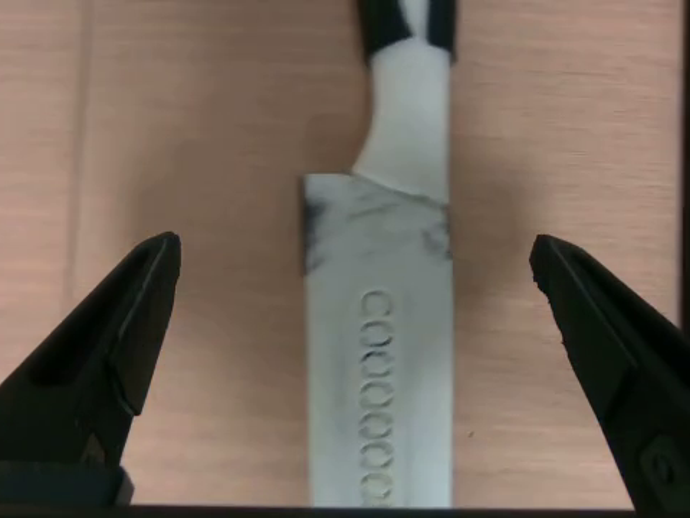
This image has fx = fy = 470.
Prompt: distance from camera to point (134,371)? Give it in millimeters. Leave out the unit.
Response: 96

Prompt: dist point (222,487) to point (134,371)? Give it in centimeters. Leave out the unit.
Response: 9.2

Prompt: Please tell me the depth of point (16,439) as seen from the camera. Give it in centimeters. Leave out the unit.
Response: 6.8

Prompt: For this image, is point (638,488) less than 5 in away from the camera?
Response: Yes

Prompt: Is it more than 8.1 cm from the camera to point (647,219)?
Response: Yes

